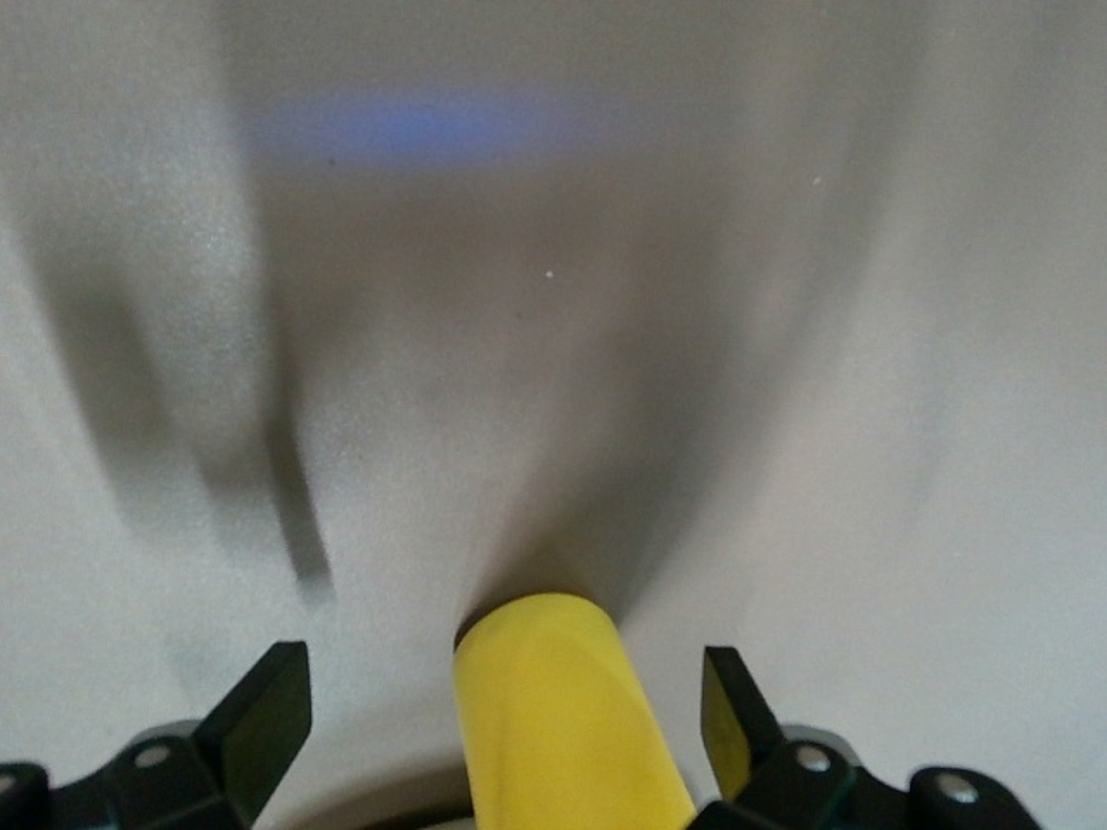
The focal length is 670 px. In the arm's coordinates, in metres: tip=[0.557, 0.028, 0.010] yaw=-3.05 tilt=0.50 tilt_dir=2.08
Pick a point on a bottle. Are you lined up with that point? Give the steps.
Bottle: at (559, 711)
Spot straight below the gripper: (510, 646)
Gap right in the image ≈ 0.006 m
Gap up in the image ≈ 0.009 m, ignoring height (the point only appears below the landing spot because of the viewpoint)
Image right, in the arm's axes = (cos(yaw), sin(yaw)) = (cos(-3.05), sin(-3.05)) = (-0.996, -0.091)
Image up, in the arm's axes = (-sin(yaw), cos(yaw)) = (0.091, -0.996)
Move = gap right × image right + gap up × image up = 0.006 × (-0.996, -0.091) + 0.009 × (0.091, -0.996) = (-0.005, -0.010) m
Target = tip + move = (0.557, 0.028) + (-0.005, -0.010) = (0.552, 0.018) m
Distance to move = √((-0.005)² + (-0.010)²) = 0.011 m
Lined up (within 0.02 m)? 0.011 < 0.02, so yes
